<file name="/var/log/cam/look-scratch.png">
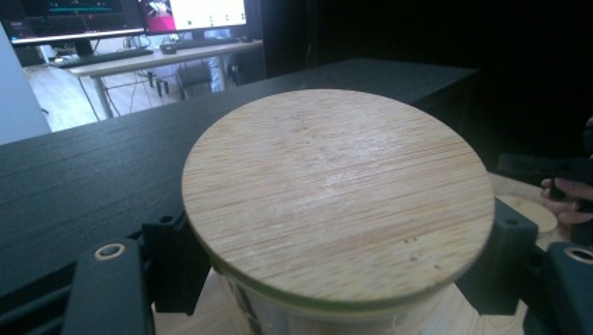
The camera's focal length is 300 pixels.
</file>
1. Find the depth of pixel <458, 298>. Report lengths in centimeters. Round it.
~35 centimeters
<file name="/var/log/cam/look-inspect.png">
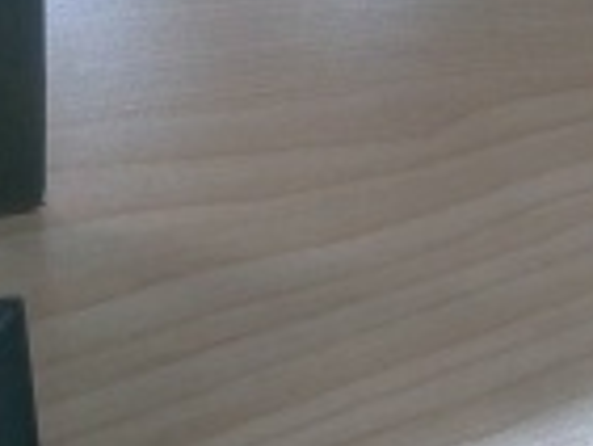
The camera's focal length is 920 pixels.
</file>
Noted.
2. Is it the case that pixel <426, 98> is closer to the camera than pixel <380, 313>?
No
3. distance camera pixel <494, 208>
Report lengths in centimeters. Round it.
~18 centimeters
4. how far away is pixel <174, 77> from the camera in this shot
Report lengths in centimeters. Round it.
~19 centimeters
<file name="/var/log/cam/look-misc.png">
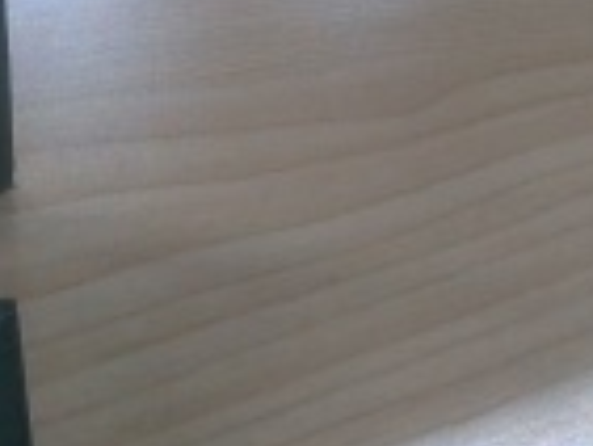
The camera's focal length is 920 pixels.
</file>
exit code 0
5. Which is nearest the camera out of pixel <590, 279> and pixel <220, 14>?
Pixel <590, 279>
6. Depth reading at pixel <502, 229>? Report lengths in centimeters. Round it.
~17 centimeters
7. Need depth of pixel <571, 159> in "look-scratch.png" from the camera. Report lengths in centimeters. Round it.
~38 centimeters
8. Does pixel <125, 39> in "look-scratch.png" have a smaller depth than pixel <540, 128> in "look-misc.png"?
No
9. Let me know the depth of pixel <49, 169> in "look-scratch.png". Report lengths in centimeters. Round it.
~20 centimeters
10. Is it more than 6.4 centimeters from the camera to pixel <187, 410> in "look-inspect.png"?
Yes
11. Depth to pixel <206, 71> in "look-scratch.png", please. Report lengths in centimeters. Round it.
~340 centimeters
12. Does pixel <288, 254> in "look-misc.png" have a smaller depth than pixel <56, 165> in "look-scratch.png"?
Yes
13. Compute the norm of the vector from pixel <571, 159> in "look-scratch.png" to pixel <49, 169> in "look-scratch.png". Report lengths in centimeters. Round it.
~54 centimeters
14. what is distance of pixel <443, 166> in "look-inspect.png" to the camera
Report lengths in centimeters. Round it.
~19 centimeters
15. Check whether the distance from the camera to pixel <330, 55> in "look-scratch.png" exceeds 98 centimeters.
Yes
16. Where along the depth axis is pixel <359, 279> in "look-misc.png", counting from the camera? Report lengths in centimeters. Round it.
~16 centimeters
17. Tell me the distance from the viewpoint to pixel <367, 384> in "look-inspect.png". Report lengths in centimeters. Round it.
~14 centimeters
